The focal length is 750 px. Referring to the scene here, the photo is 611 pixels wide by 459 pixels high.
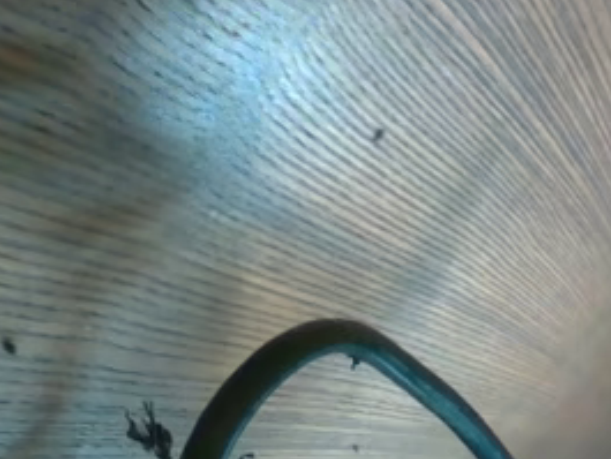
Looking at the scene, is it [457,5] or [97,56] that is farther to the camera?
[457,5]

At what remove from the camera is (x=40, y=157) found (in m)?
0.11

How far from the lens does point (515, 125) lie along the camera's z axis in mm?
209

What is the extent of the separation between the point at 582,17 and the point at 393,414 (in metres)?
0.16

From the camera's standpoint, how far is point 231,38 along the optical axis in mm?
121

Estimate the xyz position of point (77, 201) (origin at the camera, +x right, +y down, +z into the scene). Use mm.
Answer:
(-38, -5, 119)

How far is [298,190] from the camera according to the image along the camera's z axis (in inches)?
6.29

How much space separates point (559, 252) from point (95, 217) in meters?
0.22

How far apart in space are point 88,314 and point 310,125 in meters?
0.06

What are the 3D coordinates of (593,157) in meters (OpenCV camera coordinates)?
(0.093, -0.023, 0.262)

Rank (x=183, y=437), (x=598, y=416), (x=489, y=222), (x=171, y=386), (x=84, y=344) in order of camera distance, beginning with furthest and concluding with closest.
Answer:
(x=598, y=416), (x=489, y=222), (x=183, y=437), (x=171, y=386), (x=84, y=344)

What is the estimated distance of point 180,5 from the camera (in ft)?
0.36

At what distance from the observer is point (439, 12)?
0.509ft

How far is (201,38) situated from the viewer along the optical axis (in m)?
0.12

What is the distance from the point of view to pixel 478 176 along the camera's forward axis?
213 mm

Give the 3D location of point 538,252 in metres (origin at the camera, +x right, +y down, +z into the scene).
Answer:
(0.082, 0.008, 0.285)

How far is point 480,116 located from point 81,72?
11.5 cm

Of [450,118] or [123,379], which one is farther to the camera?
[450,118]

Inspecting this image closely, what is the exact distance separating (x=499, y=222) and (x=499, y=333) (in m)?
0.09

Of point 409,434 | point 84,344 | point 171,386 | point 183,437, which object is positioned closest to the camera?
point 84,344

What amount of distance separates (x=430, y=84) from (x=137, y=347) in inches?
3.33

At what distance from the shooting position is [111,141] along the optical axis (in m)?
0.12
